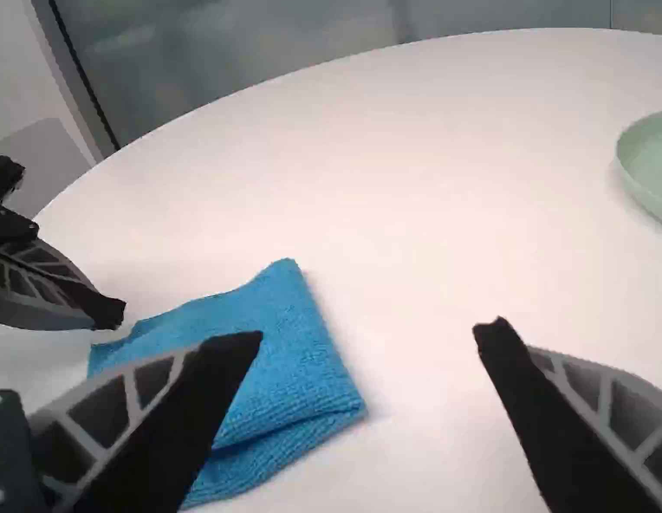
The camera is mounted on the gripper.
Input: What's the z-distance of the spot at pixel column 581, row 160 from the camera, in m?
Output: 0.290 m
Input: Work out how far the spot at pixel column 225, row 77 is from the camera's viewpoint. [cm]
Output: 107.4 cm
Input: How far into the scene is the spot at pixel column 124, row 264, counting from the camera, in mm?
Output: 348 mm
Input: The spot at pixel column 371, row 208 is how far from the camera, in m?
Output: 0.317 m
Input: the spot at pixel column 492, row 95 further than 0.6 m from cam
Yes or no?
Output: no
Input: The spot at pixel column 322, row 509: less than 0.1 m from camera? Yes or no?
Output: no
